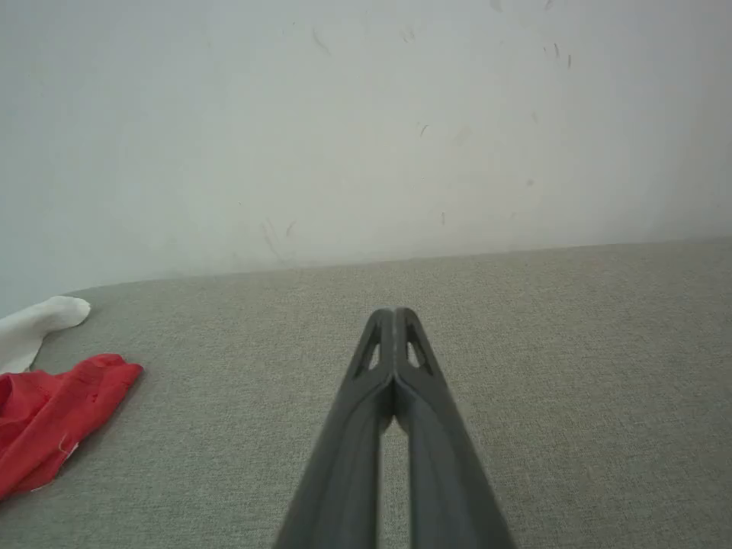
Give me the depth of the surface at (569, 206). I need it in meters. Somewhere near 0.535m.
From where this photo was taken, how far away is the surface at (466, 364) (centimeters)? Approximately 27.6cm.
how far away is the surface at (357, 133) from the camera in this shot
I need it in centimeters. The camera is 48.5cm from the surface at (357, 133).
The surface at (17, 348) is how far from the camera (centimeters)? I'd estimate 36.0cm.
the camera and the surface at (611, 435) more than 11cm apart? yes
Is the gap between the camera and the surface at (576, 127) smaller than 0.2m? no
